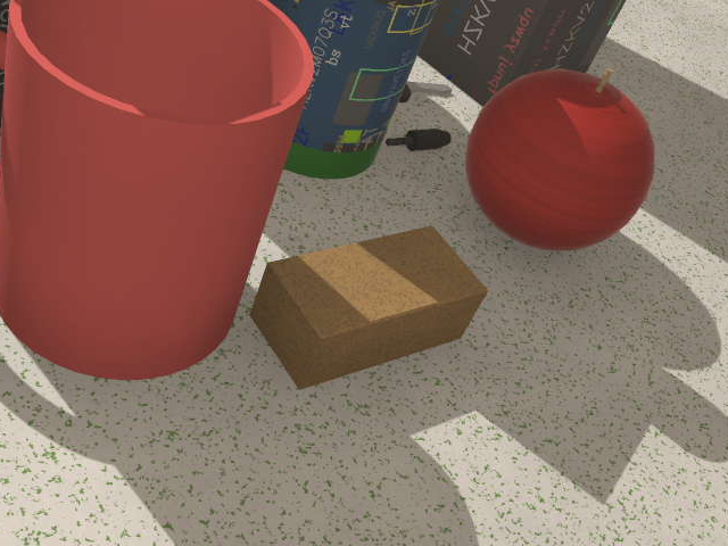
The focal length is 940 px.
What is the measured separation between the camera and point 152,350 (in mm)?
296

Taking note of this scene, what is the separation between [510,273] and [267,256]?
0.108 m

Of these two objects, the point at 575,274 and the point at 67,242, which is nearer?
the point at 67,242

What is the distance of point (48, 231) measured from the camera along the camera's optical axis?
264 millimetres

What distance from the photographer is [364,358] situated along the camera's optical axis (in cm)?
33.3

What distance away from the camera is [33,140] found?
0.818ft

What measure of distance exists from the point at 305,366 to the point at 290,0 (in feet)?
0.484

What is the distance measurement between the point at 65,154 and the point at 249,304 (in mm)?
115

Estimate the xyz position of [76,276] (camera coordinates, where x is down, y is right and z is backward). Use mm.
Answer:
(1, -84, -271)

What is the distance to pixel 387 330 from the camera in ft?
1.071

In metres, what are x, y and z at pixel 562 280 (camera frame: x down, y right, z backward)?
(0.003, 0.087, -0.415)

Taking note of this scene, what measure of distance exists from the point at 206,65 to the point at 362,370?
0.120 meters

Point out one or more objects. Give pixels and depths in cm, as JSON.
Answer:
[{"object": "box", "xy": [364, 304], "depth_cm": 32.2}, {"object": "plug", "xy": [422, 139], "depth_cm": 44.5}, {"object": "mug", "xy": [114, 180], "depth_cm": 24.6}]

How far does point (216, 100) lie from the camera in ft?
1.051

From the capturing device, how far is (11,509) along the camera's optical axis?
259 mm

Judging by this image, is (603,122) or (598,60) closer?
(603,122)

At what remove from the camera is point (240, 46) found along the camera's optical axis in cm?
30.4
